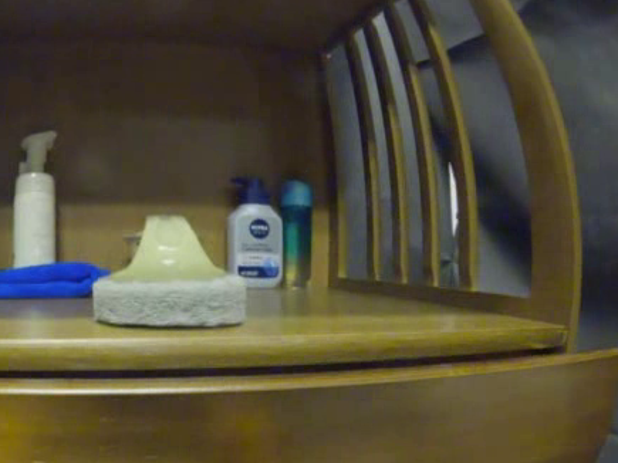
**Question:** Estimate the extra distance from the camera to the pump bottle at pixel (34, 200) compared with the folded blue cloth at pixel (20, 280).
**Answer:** Roughly 4 inches.

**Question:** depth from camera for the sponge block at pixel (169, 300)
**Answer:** Depth: 7 inches.

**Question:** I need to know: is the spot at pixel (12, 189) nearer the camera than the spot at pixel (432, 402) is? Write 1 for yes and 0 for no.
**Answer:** 0

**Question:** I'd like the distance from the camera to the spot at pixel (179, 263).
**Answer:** The camera is 8 inches from the spot at pixel (179, 263).

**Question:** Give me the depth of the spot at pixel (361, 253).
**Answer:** 21 inches from the camera.

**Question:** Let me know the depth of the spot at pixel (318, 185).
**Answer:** Somewhere near 24 inches.

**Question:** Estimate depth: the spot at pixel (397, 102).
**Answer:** Approximately 19 inches.

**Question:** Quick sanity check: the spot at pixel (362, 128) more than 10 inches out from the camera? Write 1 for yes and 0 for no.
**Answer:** 1

